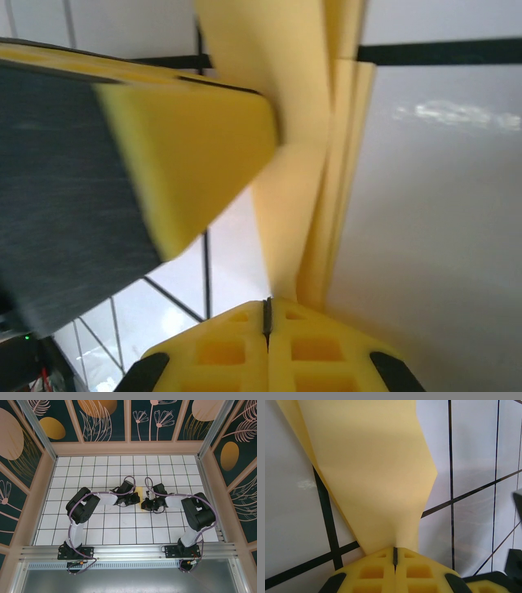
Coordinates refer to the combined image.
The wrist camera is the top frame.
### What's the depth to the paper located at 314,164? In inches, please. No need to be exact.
3

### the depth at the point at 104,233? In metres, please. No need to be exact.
0.06

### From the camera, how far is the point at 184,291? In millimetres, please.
140

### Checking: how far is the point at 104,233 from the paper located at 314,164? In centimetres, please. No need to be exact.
5

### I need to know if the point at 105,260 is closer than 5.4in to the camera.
Yes

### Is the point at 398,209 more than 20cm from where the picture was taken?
No

